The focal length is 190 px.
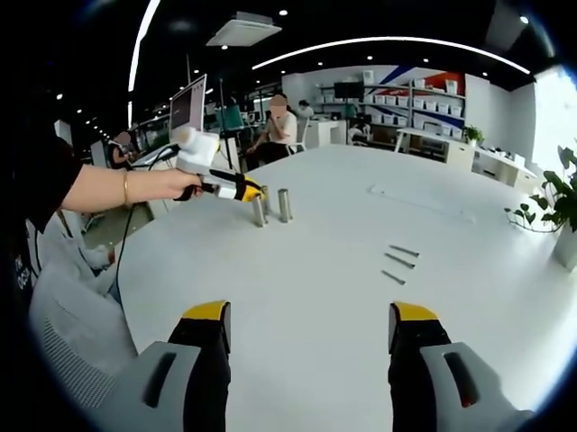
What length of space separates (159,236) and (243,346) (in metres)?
0.34

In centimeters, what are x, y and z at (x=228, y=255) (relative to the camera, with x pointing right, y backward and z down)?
(-11.9, -29.8, 5.9)

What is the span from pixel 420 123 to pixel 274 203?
5206 millimetres

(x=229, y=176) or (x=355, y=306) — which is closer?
(x=355, y=306)

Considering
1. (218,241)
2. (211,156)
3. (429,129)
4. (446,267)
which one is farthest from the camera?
(429,129)

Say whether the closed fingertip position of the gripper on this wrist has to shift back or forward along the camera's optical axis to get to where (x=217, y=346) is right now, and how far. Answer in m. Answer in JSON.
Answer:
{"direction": "back", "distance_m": 0.062}

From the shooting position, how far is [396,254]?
0.27m

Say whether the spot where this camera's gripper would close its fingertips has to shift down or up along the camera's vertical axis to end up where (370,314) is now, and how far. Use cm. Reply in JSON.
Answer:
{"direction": "down", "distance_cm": 4.8}

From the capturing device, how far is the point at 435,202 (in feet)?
1.32

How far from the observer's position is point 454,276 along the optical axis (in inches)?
8.28

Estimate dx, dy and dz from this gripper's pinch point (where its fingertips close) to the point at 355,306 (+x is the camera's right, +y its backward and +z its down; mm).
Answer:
(62, -79, 42)

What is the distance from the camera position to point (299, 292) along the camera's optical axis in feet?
0.76

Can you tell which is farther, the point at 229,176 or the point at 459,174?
the point at 459,174

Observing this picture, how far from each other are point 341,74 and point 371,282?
6.29m

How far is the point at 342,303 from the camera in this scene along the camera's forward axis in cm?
21.0

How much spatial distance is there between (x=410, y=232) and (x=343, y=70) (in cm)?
618.2

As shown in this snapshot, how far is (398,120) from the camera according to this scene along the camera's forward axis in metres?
4.12

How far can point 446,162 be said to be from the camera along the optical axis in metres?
2.04

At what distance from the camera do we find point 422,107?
3521 millimetres

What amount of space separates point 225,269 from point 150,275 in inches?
6.18

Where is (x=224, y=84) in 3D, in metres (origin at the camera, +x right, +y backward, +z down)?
(-0.779, -1.468, -1.384)

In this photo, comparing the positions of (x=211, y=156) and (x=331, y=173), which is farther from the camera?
(x=331, y=173)

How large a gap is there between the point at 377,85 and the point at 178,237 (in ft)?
19.18

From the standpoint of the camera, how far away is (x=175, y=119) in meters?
0.66

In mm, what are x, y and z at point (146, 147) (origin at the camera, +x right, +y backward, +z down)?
(-3533, -3076, -1670)

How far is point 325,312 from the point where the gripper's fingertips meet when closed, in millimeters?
92

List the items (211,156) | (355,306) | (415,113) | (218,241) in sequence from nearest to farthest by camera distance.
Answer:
1. (355,306)
2. (211,156)
3. (218,241)
4. (415,113)
